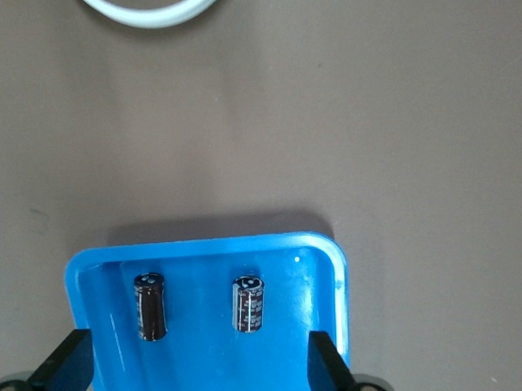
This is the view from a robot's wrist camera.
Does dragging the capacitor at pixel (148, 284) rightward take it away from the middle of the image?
no

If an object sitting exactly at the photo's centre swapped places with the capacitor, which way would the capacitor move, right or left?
right

